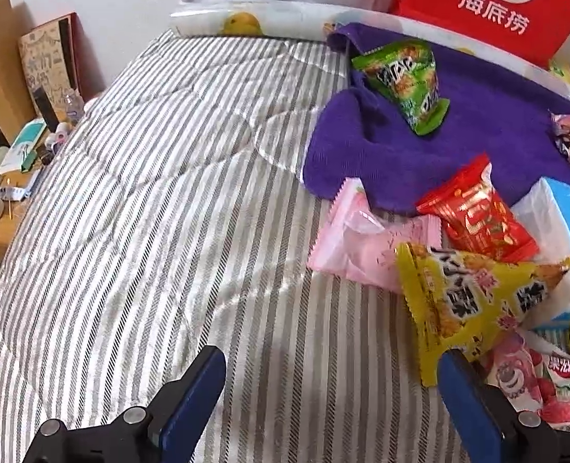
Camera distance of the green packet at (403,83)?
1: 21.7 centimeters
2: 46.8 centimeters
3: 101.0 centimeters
1: 21.7 centimeters
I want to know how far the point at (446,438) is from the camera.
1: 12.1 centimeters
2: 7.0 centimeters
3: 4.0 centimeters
1: 12.1 centimeters
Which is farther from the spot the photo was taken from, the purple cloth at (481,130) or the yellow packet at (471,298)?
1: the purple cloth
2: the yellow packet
1: the purple cloth
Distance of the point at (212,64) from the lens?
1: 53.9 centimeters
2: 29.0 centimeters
2: 29.0 centimeters
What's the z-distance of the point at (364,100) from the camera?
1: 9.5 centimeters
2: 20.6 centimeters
2: 20.6 centimeters
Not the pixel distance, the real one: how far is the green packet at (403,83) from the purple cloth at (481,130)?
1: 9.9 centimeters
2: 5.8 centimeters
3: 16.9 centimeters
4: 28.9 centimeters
1: 9.9 centimeters
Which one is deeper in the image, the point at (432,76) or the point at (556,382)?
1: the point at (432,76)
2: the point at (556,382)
1: the point at (432,76)
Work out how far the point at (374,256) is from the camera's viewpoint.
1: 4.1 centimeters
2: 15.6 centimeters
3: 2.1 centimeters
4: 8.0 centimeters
2: 15.6 centimeters
